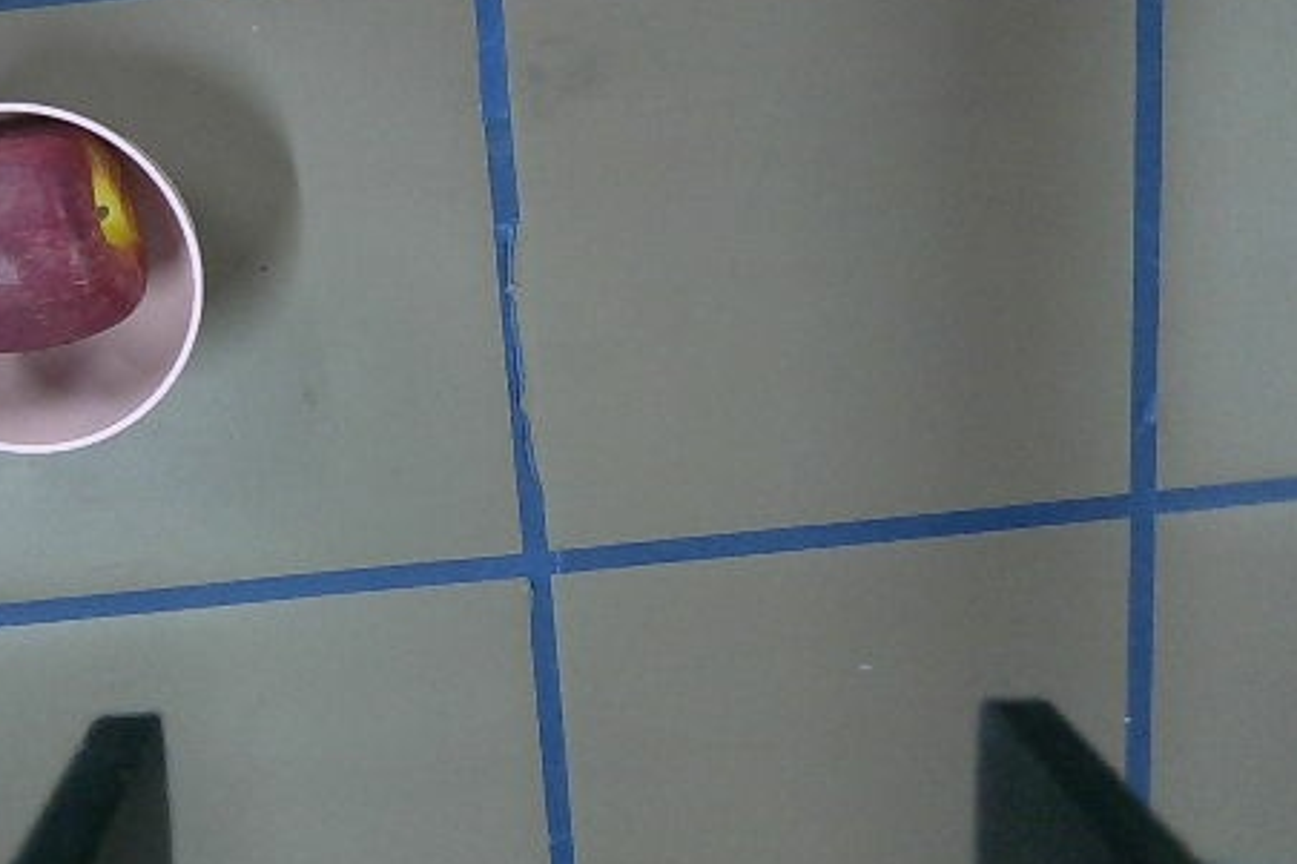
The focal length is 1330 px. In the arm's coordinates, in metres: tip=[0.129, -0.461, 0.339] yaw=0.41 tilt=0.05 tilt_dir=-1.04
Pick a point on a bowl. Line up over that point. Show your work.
Bowl: pixel (73, 397)
Going straight down, the gripper lands at: (498, 278)
Gap right in the image: about -0.155 m
Gap up in the image: about -0.035 m
Image right, in the arm's axes = (cos(yaw), sin(yaw)) = (cos(0.41), sin(0.41)) = (0.917, 0.399)
Image up, in the arm's axes = (-sin(yaw), cos(yaw)) = (-0.399, 0.917)
Move = gap right * image right + gap up * image up = -0.155 * (0.917, 0.399) + (-0.035) * (-0.399, 0.917) = (-0.128, -0.094) m
Goal = tip + move = (0.129, -0.461) + (-0.128, -0.094) = (0.001, -0.555) m
Length of the move = sqrt((-0.128)^2 + (-0.094)^2) = 0.159 m
Lined up already (within 0.02 m)? 0.159 >= 0.02, so no
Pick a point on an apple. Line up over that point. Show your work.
Apple: pixel (21, 254)
Going straight down, the gripper lands at: (498, 278)
Gap right in the image: about -0.156 m
Gap up in the image: about 0.022 m
Image right, in the arm's axes = (cos(yaw), sin(yaw)) = (cos(0.41), sin(0.41)) = (0.917, 0.399)
Image up, in the arm's axes = (-sin(yaw), cos(yaw)) = (-0.399, 0.917)
Move = gap right * image right + gap up * image up = -0.156 * (0.917, 0.399) + 0.022 * (-0.399, 0.917) = (-0.152, -0.042) m
Goal = tip + move = (0.129, -0.461) + (-0.152, -0.042) = (-0.023, -0.503) m
Length of the move = sqrt((-0.152)^2 + (-0.042)^2) = 0.158 m
Lined up already (within 0.02 m)? 0.158 >= 0.02, so no
